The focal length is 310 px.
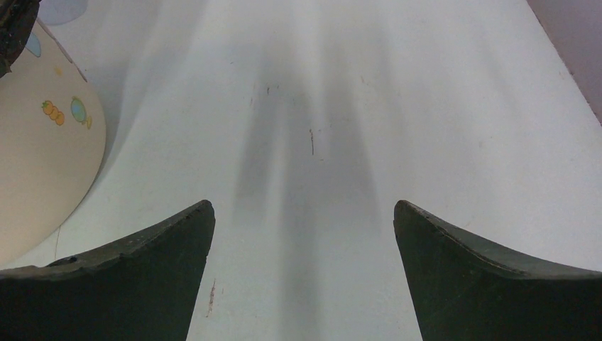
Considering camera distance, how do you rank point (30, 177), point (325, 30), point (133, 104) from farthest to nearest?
point (325, 30)
point (133, 104)
point (30, 177)

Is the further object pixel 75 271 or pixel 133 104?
pixel 133 104

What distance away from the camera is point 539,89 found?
278mm

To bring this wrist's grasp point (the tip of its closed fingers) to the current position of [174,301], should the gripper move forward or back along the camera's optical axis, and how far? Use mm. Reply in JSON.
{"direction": "back", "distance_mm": 47}

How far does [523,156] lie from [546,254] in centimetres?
7.9

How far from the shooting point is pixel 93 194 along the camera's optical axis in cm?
24.5

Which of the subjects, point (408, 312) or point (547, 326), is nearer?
point (547, 326)

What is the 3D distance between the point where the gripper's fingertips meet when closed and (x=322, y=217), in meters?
0.08

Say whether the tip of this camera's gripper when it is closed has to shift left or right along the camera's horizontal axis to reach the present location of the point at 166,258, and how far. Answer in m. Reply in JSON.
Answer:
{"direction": "left", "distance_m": 0.042}

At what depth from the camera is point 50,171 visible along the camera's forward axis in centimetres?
19.8

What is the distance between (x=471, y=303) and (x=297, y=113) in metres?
0.22

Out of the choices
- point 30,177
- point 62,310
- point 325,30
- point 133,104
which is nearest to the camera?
point 62,310

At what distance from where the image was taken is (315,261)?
0.701 feet

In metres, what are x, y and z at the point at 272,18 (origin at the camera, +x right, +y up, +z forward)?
(-0.034, 0.171, 0.341)

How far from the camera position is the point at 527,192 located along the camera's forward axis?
23.2cm

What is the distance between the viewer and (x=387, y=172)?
9.62 inches

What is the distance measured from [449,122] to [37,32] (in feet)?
0.99

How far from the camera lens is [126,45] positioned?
32.8 centimetres

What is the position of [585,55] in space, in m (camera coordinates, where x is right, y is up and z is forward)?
(0.274, 0.113, 0.296)

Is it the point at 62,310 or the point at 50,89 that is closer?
the point at 62,310

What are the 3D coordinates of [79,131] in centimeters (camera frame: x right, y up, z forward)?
(-16.1, 2.8, 21.7)

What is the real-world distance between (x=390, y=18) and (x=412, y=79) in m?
0.09

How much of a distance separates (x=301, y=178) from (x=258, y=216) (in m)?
0.04

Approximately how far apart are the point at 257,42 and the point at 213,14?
7.4 centimetres

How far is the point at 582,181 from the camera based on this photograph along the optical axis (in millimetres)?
235

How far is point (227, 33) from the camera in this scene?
1.084 ft

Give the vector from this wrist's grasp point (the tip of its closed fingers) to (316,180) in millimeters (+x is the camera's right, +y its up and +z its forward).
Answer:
(12, 9, 94)
